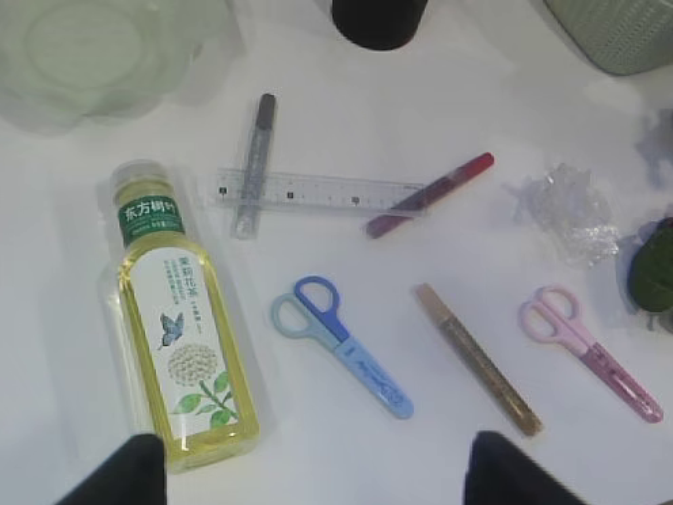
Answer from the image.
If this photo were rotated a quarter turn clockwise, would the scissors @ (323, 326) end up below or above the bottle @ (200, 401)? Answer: Below
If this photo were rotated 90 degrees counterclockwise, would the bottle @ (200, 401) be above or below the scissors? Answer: Below
